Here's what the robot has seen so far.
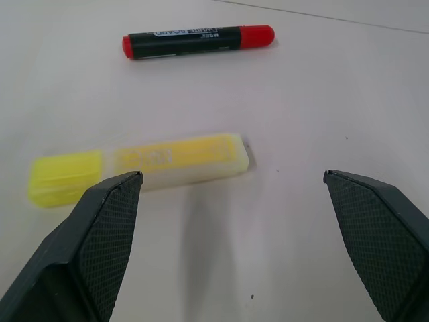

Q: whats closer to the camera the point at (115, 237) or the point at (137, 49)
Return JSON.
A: {"result": "point at (115, 237)"}
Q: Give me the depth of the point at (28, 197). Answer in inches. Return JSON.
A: {"result_in": 4.9}
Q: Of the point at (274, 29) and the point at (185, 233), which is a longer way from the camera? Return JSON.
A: {"result": "point at (274, 29)"}
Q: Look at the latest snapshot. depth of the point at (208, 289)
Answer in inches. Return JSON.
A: {"result_in": 4.5}
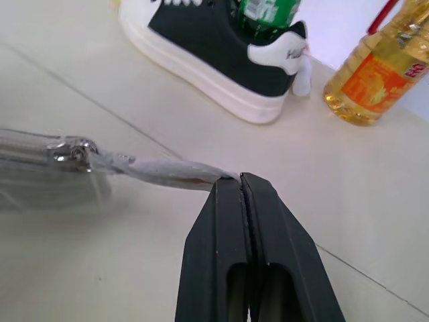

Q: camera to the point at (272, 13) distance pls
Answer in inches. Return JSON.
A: {"result_in": 10.8}
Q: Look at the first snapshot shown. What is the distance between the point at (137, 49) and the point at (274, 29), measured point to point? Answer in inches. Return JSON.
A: {"result_in": 4.9}
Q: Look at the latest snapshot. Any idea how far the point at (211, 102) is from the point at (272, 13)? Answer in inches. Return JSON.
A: {"result_in": 4.8}
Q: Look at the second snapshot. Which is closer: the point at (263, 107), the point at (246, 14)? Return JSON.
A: {"result": "point at (246, 14)"}
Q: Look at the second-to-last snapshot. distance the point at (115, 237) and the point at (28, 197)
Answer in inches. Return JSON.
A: {"result_in": 3.2}
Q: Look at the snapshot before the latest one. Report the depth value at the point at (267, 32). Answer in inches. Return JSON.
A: {"result_in": 8.5}
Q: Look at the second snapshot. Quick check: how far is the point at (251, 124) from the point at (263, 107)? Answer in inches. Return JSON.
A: {"result_in": 1.0}
